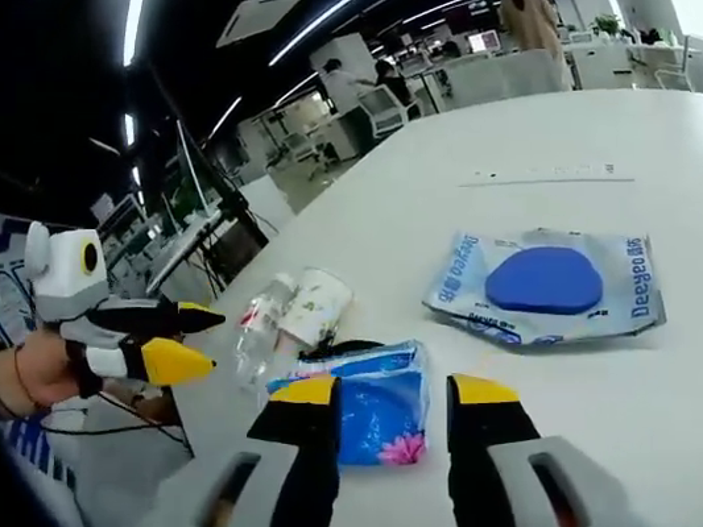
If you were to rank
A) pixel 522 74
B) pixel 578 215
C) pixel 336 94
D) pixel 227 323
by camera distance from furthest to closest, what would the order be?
pixel 336 94 → pixel 522 74 → pixel 227 323 → pixel 578 215

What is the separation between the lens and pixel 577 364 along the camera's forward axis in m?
0.145

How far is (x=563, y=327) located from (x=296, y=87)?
20.133ft

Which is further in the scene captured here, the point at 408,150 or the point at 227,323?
the point at 408,150

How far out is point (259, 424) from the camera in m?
0.072

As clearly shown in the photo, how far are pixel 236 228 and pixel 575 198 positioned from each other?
1966 millimetres

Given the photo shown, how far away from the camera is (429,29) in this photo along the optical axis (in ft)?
12.038

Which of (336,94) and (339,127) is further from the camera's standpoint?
(339,127)

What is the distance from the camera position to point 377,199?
55.1cm

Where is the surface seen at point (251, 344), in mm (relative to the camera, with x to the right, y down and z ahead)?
(-125, 100, 318)

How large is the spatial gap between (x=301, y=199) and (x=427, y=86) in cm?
233.9

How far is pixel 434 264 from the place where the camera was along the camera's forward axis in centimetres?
31.9

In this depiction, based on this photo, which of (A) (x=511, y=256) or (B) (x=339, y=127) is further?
(B) (x=339, y=127)

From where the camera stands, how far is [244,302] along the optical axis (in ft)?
1.673

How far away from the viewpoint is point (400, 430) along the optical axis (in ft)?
0.560

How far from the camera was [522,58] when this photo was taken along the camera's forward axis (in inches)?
26.10

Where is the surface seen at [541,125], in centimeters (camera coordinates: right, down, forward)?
(41.1, -30.6, 45.3)

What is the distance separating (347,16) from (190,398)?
6.177 meters

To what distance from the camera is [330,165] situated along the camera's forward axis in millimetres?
4559

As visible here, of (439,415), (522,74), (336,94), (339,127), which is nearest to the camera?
(439,415)

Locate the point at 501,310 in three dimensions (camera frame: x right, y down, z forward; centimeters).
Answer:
(13.0, 4.2, 21.5)

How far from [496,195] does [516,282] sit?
188mm

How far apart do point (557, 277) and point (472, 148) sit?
0.426 meters
